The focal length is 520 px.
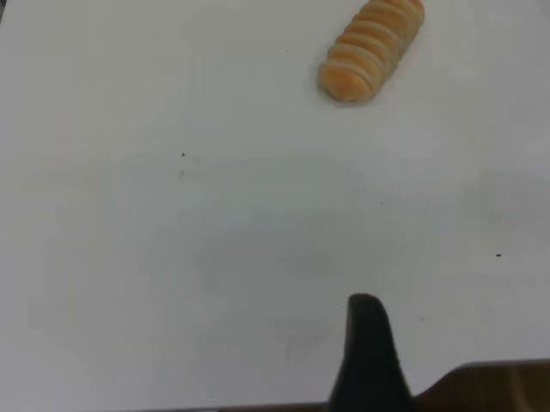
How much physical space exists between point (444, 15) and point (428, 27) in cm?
2.7

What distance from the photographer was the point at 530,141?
504mm

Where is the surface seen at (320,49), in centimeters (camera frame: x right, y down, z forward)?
(4.3, -17.4, 56.1)

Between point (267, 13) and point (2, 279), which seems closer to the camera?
point (2, 279)

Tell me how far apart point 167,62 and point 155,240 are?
0.675 feet

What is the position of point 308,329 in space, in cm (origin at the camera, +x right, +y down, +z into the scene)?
(2.3, 9.4, 42.4)

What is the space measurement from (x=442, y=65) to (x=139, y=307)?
0.382 m

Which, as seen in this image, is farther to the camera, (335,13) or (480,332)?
(335,13)

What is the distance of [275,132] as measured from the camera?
513 millimetres

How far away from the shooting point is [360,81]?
49.7 centimetres

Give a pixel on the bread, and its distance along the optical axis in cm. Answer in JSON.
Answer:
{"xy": [371, 50], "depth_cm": 50.7}

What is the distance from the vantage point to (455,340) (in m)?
0.419

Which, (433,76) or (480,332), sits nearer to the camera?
(480,332)

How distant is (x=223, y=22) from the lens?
58.0 cm

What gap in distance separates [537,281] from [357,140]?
0.200 meters

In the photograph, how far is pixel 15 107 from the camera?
53.0cm

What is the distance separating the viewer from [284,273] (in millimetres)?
446

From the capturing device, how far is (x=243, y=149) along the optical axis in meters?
0.505
